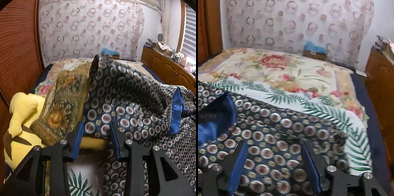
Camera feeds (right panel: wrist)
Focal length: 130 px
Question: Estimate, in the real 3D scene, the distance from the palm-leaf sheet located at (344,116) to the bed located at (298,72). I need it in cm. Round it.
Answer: Taking depth into account, the palm-leaf sheet located at (344,116) and the bed located at (298,72) are 81 centimetres apart.

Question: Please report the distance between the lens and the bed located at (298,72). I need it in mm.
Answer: The distance from the camera to the bed located at (298,72) is 1029 millimetres.

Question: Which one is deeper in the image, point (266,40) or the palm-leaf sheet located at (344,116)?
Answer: Measured from the camera, the farther of the palm-leaf sheet located at (344,116) and point (266,40) is point (266,40).

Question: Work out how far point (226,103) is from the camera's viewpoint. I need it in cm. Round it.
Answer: Point (226,103) sits 18 centimetres from the camera.

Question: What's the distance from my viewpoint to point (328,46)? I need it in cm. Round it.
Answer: From where the picture was taken, point (328,46) is about 181 centimetres away.

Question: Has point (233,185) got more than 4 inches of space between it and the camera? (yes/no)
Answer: no

